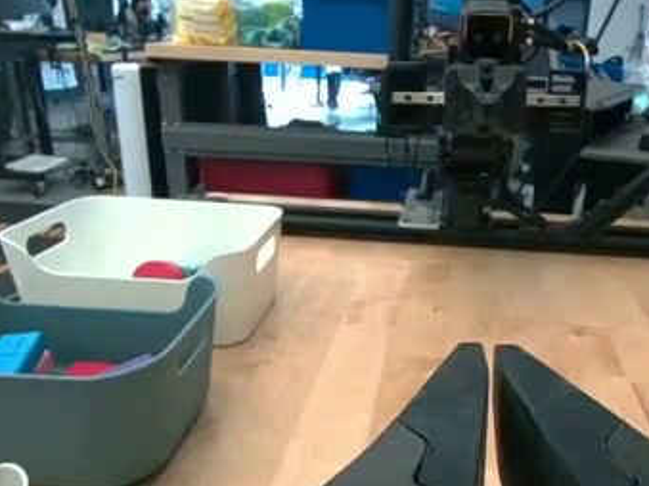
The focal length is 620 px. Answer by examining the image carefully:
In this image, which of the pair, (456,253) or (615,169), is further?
(615,169)

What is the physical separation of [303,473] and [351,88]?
120.72 inches

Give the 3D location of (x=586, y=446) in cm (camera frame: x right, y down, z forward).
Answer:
(2.9, 2.2, 6.4)

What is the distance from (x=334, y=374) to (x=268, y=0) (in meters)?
2.538

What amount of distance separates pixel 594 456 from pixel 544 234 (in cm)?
69.8

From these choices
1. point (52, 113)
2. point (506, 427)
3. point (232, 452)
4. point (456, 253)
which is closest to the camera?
point (506, 427)

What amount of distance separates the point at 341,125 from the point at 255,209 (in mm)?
2315

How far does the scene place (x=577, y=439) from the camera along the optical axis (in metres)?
0.066

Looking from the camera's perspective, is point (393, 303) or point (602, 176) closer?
point (393, 303)

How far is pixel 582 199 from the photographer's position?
107.8 cm

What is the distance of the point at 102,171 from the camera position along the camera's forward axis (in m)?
4.324

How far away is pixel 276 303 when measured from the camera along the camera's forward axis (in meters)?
0.591

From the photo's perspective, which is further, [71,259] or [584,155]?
[584,155]

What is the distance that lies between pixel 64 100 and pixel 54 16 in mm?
528

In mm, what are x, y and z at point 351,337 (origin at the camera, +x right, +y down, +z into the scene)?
(24, 79, 518)

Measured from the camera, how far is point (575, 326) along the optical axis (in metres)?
0.528

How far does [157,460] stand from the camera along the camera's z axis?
358 mm

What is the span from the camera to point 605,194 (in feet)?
3.446

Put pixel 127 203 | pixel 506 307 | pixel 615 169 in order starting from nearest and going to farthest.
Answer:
pixel 506 307, pixel 127 203, pixel 615 169

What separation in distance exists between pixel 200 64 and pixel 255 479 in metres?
2.750

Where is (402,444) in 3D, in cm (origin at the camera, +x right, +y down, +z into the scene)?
(0.9, 2.3, 6.8)

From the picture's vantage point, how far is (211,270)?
47.9 centimetres

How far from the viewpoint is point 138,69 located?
9.255ft
